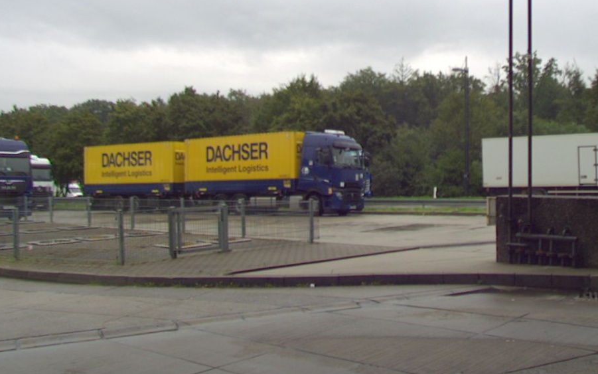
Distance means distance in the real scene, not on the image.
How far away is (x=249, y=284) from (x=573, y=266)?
4.80m

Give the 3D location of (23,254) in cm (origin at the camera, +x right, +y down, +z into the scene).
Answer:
(-547, 130, 1391)

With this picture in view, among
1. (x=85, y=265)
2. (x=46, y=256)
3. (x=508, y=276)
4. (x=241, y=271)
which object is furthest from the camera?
(x=46, y=256)

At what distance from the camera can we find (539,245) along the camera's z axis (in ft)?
33.0

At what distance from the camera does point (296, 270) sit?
1043 cm

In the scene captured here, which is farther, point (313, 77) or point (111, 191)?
point (313, 77)

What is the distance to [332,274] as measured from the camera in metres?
9.74

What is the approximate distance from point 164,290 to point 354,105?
4501cm

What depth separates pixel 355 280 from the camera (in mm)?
9513

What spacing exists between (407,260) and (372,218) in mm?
18938

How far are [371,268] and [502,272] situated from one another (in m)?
2.04

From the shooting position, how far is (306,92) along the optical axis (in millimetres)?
56984

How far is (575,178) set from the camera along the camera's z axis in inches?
1377

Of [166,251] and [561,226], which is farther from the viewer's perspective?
[166,251]

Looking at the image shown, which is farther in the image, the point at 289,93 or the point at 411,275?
the point at 289,93

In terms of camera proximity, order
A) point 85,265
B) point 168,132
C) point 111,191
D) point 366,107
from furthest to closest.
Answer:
point 168,132, point 366,107, point 111,191, point 85,265

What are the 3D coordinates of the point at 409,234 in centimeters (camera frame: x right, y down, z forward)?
(334, 138, 1983)

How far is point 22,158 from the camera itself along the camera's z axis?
31.7 metres

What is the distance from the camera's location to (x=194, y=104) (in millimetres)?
62190

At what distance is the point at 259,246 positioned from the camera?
14.1 metres

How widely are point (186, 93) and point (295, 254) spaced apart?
56.4 metres

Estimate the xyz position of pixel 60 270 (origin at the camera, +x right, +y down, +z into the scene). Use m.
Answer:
(-3.94, 1.34, 11.49)

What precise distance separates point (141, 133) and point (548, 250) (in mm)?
57464
